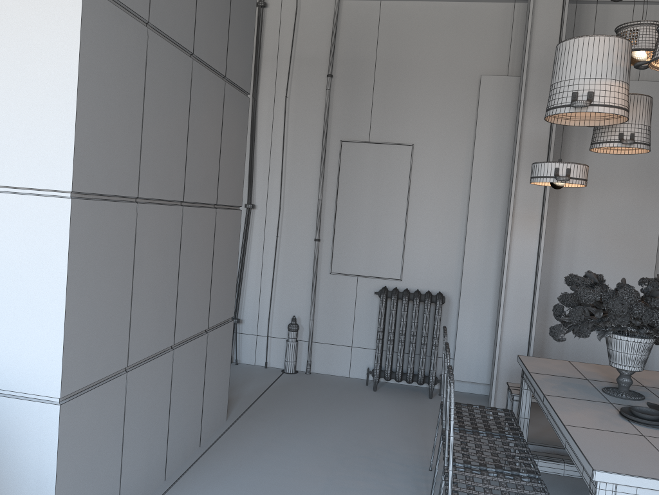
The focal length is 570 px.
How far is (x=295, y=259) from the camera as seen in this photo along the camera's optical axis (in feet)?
19.0

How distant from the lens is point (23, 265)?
2269 millimetres

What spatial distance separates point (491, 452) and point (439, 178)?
123 inches

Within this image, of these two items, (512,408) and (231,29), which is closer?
(231,29)

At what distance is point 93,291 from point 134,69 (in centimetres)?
101

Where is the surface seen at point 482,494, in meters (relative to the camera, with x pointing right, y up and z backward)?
(0.66, -1.06, -2.46)

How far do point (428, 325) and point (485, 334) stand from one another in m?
0.55

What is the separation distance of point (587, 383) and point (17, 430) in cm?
284

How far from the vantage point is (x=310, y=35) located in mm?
5677

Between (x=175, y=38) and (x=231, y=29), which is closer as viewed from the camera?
(x=175, y=38)

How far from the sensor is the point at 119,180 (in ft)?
8.35

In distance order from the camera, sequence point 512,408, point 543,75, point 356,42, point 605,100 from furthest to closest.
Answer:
point 356,42 → point 543,75 → point 512,408 → point 605,100

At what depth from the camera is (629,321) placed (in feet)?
9.42

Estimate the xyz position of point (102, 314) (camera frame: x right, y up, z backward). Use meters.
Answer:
(-1.00, -0.30, -2.51)

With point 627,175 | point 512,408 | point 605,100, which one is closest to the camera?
point 605,100

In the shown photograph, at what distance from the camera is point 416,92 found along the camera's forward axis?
5.52m

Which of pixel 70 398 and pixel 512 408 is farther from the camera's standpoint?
pixel 512 408

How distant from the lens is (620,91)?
287cm

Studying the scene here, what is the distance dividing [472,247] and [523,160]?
3.11 feet

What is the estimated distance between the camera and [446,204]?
552cm

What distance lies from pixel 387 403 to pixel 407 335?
0.83 m

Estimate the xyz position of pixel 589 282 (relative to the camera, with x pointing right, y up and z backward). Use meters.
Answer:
(1.40, -0.19, -3.07)

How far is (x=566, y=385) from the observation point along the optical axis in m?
3.11
